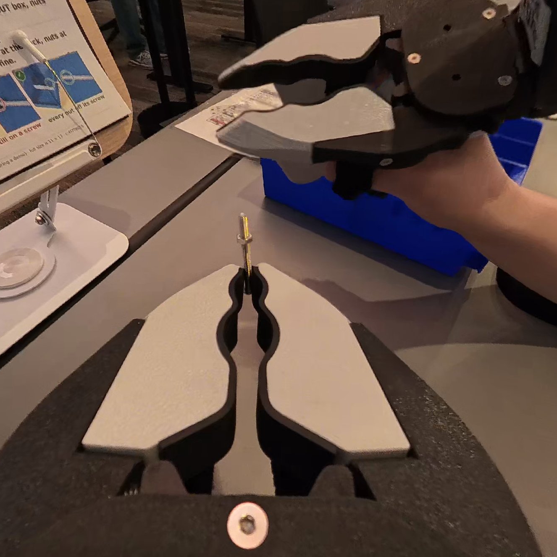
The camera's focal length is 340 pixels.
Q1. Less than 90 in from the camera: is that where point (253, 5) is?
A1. yep

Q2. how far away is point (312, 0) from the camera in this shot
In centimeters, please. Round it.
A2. roughly 123 cm

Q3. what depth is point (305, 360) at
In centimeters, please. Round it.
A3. roughly 8 cm

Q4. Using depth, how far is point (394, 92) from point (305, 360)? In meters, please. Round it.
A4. roughly 0.16 m

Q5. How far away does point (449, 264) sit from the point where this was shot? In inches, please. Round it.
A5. roughly 16 in

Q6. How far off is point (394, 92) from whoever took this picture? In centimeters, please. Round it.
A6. roughly 18 cm

